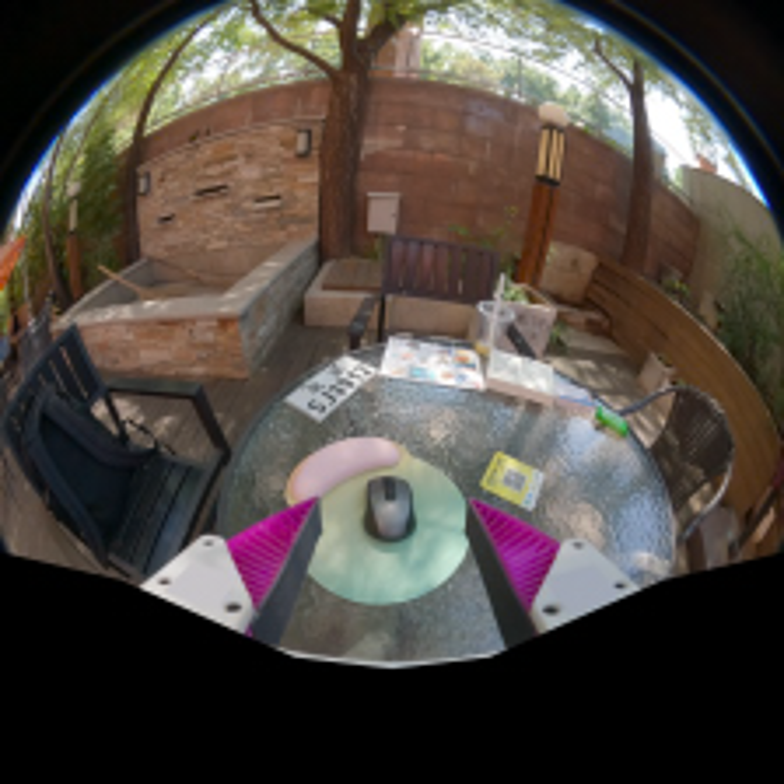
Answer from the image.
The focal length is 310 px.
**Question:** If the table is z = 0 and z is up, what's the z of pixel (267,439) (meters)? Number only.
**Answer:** 0.000

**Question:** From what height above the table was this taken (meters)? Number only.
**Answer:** 0.351

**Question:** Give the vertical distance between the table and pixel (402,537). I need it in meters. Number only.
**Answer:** 0.018

